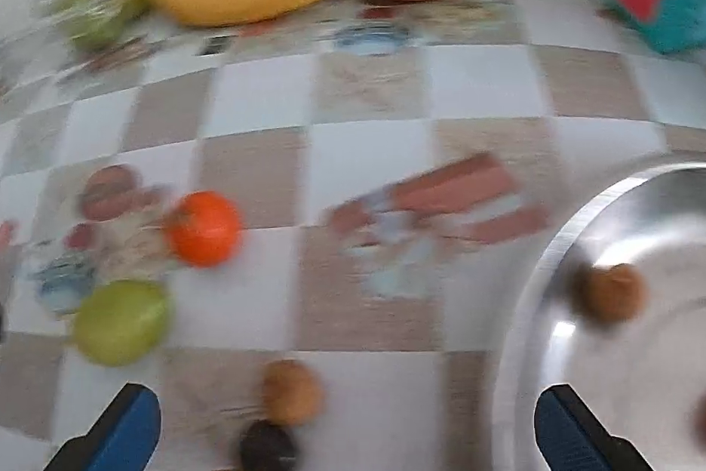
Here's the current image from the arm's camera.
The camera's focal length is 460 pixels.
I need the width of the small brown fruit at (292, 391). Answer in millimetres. 26
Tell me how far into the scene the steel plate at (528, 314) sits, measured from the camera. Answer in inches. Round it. 6
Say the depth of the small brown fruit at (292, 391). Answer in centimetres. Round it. 17
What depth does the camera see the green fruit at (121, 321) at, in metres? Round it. 0.19
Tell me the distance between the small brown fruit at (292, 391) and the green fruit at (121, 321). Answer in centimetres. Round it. 8
